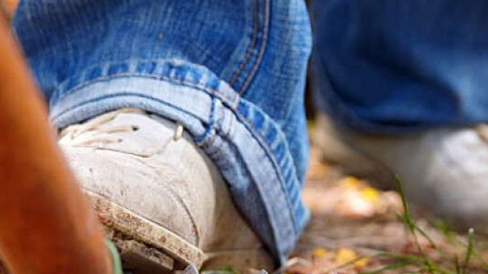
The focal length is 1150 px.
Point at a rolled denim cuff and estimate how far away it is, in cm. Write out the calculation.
Location: (212, 133)
Edges: (96, 68), (308, 214)
Size in the image = √((308 − 96)² + (214 − 68)²) = 257 px
Physical size ≈ 13.0 cm
Distance = focal length × physical size ÷ size in the image = 1150 × 13.0 ÷ 257 = 58.2 cm
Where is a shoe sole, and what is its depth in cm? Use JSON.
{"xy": [119, 229], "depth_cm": 48.8}
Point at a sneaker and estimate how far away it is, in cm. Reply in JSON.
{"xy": [143, 203], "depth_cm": 50.2}
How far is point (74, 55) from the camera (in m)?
0.625
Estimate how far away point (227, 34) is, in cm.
59.2
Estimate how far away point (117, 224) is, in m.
0.487
